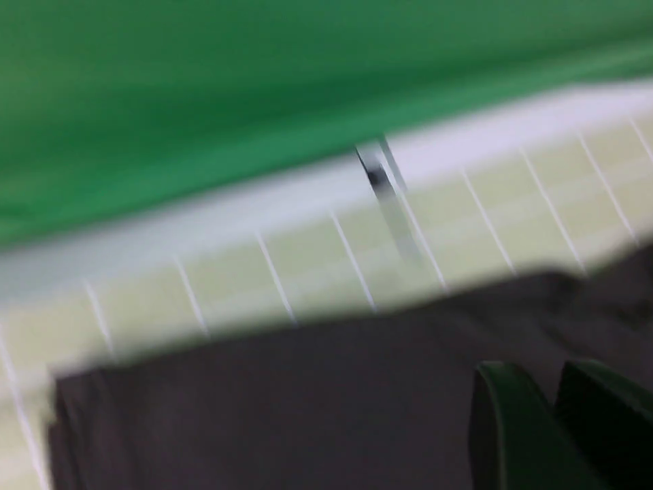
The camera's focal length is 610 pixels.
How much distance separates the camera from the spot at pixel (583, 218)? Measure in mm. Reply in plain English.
From the lens, the spot at pixel (583, 218) is about 419 millimeters away.
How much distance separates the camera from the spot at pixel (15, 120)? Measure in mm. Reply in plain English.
From the lens, the spot at pixel (15, 120) is about 264 millimeters away.
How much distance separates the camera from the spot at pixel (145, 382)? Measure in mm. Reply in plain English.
From the lens, the spot at pixel (145, 382) is about 307 millimeters away.
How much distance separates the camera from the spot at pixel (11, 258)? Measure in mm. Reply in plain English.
From the lens, the spot at pixel (11, 258) is about 318 millimeters away.
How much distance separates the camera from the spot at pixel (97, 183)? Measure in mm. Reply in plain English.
From the lens, the spot at pixel (97, 183) is about 324 millimeters away.
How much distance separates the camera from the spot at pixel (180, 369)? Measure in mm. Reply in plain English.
From the lens, the spot at pixel (180, 369) is about 315 millimeters away.
